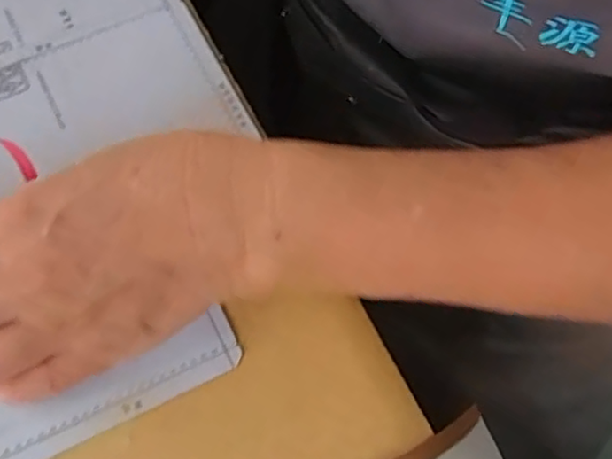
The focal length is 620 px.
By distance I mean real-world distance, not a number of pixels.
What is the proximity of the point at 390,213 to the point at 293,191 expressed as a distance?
0.034m

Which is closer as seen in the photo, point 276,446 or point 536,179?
point 536,179

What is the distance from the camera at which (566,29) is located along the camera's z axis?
0.199 m

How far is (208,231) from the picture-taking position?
21.3 cm

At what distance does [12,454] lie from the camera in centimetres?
25.0

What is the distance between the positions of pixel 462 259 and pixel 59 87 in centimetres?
21.7

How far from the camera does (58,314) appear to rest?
0.718 feet

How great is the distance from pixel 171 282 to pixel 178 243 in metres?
0.016

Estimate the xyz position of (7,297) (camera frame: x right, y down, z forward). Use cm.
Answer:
(-10.9, 2.5, 22.0)

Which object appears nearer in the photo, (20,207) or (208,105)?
(20,207)

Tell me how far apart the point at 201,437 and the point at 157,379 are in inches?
1.22

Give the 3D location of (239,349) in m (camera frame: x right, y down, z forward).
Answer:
(-0.030, 0.053, 0.273)

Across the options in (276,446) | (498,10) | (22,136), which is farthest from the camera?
(22,136)

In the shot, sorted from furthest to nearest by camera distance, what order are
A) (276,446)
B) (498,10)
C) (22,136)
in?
(22,136) → (276,446) → (498,10)

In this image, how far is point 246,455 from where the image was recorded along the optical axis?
26.0 cm

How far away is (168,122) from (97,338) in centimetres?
12.8

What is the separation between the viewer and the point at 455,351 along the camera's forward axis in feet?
1.351

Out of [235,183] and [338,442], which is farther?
[338,442]

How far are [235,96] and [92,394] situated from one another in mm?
160

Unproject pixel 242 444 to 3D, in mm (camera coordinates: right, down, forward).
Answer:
(-27, 91, 261)

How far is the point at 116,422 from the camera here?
0.845ft

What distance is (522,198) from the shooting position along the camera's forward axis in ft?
0.707

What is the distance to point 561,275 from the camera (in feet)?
0.706
